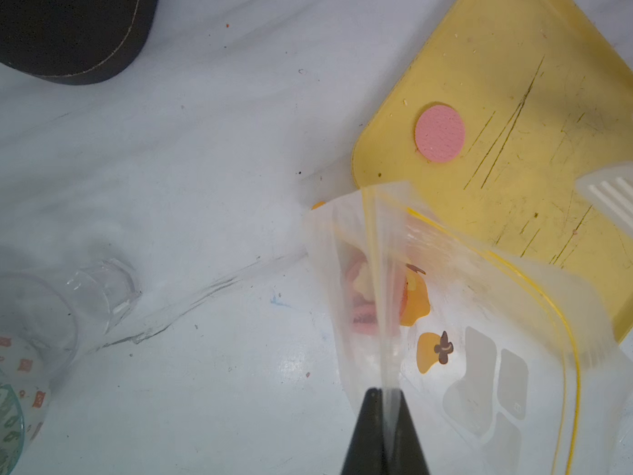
Prompt: Can you tell how far the spot at (263,107) is from the camera? In cm, please. Just the number.
Response: 24.6

Prompt: Compute the depth of the spot at (138,281) in camera coordinates. In cm, please. Just the number.
Response: 27.6

Prompt: Need depth of the spot at (193,371) from the camera. In cm, please. Just the number.
Response: 28.6

Prompt: Is the spot at (361,21) or is the spot at (90,225) the farther one from the camera?
Response: spot at (90,225)

Prompt: What's the distance to the spot at (221,125) from the camera position? In cm, please. Just the number.
Response: 25.0

